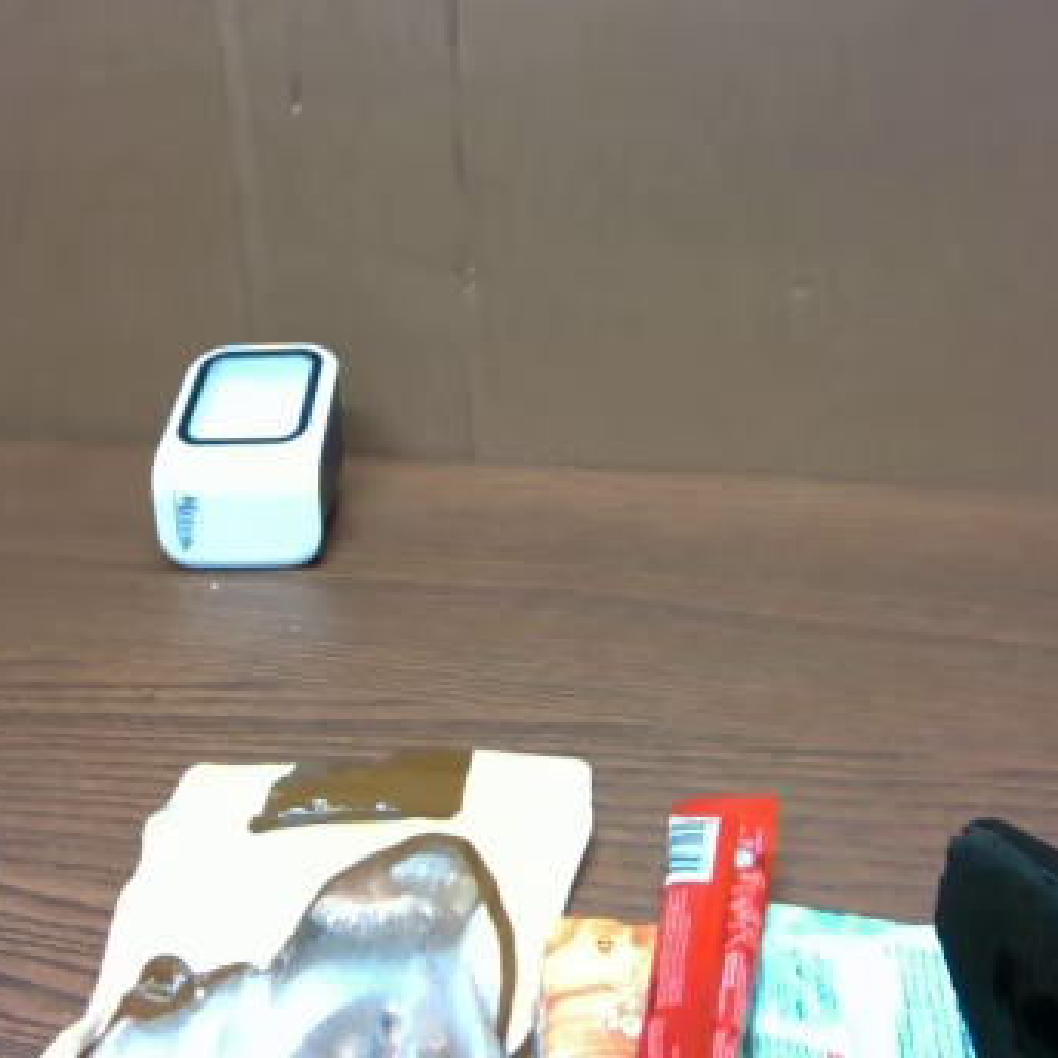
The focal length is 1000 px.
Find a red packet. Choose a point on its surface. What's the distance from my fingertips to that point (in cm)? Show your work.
Where the fingertips would meet: at (463, 867), depth ~ 9.5 cm
Red packet: at (726, 825), depth ~ 29.6 cm
Forward = object depth - fingertip depth = 29.6 - 9.5 = 20.1 cm
Right of the fingertips ~ 7.7 cm
Down from the fingertips ~ 6.2 cm
Straight-line distance = sqrt(forward**2 + right**2 + down**2) = sqrt(20.1**2 + 7.7**2 + 6.2**2) = 22.4 cm
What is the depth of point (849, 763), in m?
0.375
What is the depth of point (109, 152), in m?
0.637
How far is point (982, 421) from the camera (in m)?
0.562
